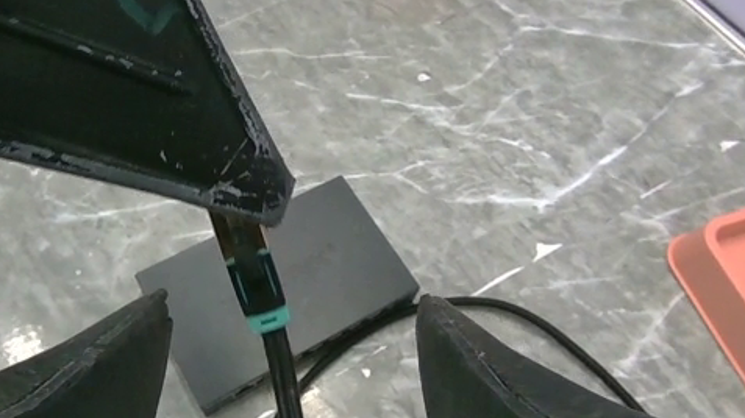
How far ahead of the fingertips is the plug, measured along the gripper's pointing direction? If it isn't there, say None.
1 cm in the pointing direction.

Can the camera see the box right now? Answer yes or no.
Yes.

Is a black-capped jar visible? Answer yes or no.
No.

